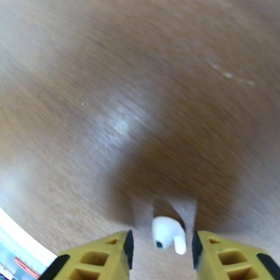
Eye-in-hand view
> Please report the left/right offset of the short stem at <180, 245> from the gripper. [inches]
right: 0.2 inches
